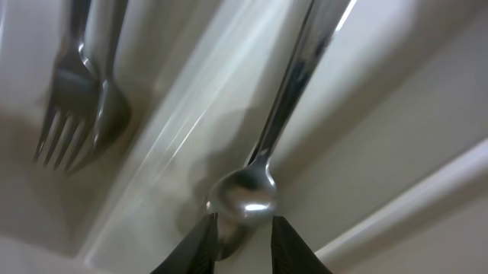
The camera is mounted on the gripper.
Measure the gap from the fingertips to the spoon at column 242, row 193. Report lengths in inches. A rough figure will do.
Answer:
2 in
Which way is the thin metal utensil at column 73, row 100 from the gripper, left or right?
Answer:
Left
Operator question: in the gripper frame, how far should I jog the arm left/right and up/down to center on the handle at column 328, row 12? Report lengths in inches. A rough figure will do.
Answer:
Right: 1 in, then up: 3 in
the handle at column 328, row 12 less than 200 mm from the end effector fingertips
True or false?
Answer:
True
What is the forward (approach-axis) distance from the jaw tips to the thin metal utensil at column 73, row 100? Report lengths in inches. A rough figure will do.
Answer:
2 in
